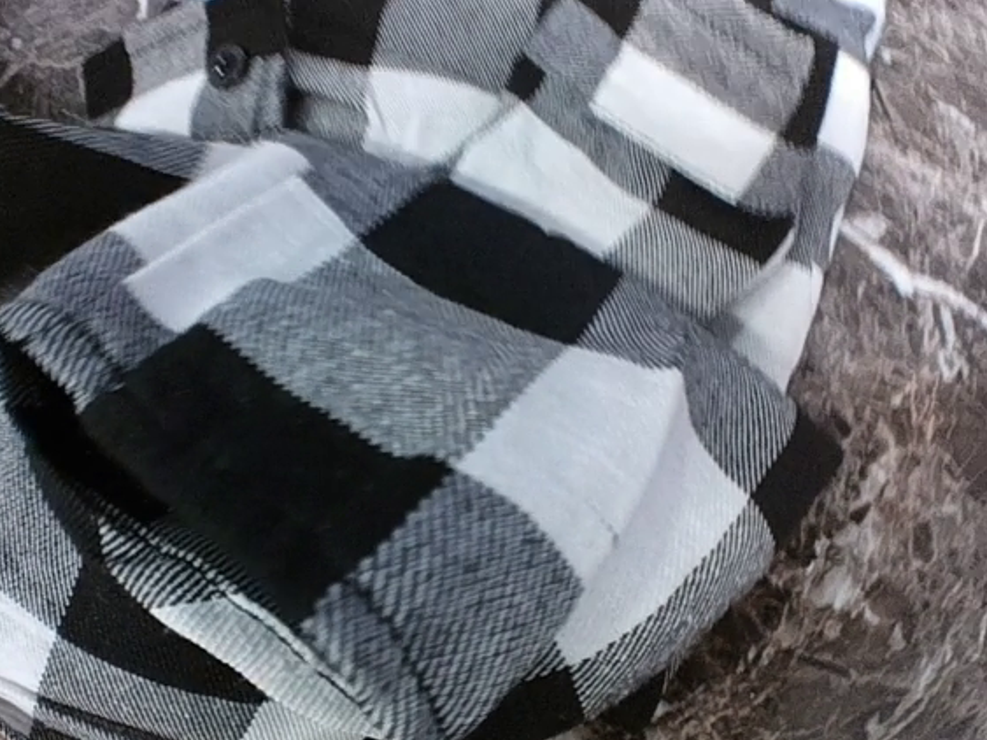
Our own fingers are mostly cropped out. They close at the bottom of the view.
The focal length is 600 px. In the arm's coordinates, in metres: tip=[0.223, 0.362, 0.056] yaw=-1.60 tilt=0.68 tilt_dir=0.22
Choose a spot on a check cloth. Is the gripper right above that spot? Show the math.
Check cloth: at (333, 407)
Where the gripper would land: (449, 672)
Offset right in the picture ≈ -0.004 m
Offset up in the picture ≈ 0.049 m
Picture right, in the arm's axes = (cos(yaw), sin(yaw)) = (cos(-1.60), sin(-1.60)) = (-0.029, -1.000)
Picture up, in the arm's axes = (-sin(yaw), cos(yaw)) = (1.000, -0.029)
Move = offset right · picture right + offset up · picture up = -0.004 · (-0.029, -1.000) + 0.049 · (1.000, -0.029) = (0.049, 0.003) m
New position = tip + move = (0.223, 0.362) + (0.049, 0.003) = (0.272, 0.365) m
Length of the move = √(0.049² + 0.003²) = 0.049 m
Lined up (within 0.02 m)? 0.049 ≥ 0.02, so no
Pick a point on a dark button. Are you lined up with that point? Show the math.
Dark button: at (228, 65)
Where the gripper would land: (449, 672)
Offset right in the picture ≈ -0.045 m
Offset up in the picture ≈ 0.145 m
Picture right, in the arm's axes = (cos(yaw), sin(yaw)) = (cos(-1.60), sin(-1.60)) = (-0.029, -1.000)
Picture up, in the arm's axes = (-sin(yaw), cos(yaw)) = (1.000, -0.029)
Move = offset right · picture right + offset up · picture up = -0.045 · (-0.029, -1.000) + 0.145 · (1.000, -0.029) = (0.146, 0.041) m
New position = tip + move = (0.223, 0.362) + (0.146, 0.041) = (0.369, 0.403) m
Length of the move = √(0.146² + 0.041²) = 0.152 m
Lined up (within 0.02 m)? 0.152 ≥ 0.02, so no
